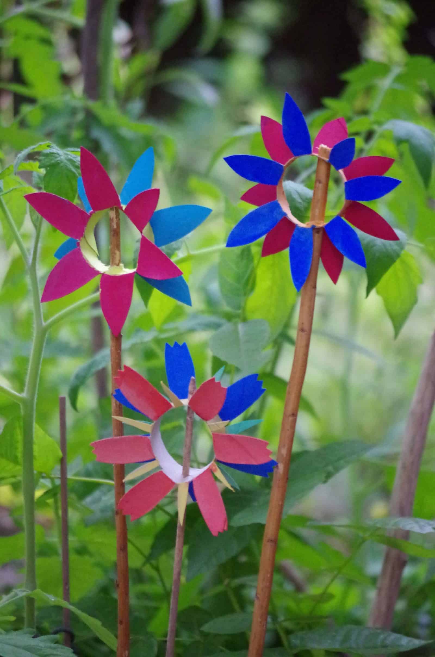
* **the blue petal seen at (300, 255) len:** 4.3cm.
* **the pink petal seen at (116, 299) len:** 3.8cm.
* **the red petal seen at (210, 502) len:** 3.9cm.
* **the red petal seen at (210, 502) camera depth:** 55.6cm.
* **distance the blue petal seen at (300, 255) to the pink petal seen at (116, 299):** 12.3cm.
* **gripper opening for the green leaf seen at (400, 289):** 3.1cm.
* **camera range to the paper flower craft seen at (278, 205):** 58.3cm.
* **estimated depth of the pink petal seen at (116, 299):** 56.6cm.
